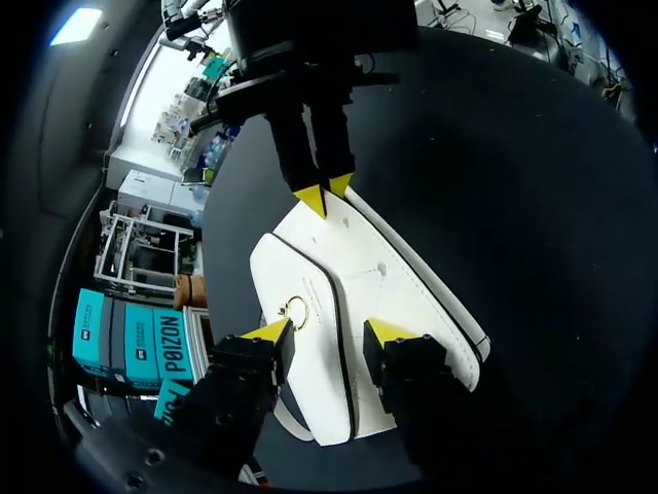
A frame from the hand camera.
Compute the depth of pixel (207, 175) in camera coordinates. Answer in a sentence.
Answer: The camera sees pixel (207, 175) at a depth of 1583 mm.
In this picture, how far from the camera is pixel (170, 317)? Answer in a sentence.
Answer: Pixel (170, 317) is at a depth of 779 mm.
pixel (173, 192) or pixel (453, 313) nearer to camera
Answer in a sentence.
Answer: Of the two, pixel (173, 192) and pixel (453, 313), the one nearest the camera is pixel (453, 313).
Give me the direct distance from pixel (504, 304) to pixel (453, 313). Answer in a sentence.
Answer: Pixel (504, 304) and pixel (453, 313) sit about 35 mm from each other.
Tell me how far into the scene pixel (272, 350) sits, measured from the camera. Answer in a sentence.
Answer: The scene depth at pixel (272, 350) is 85 mm.
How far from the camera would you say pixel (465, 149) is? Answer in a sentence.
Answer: Pixel (465, 149) has a depth from the camera of 128 mm.
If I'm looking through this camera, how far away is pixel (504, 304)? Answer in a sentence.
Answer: In this image, the depth of pixel (504, 304) is roughly 96 mm.
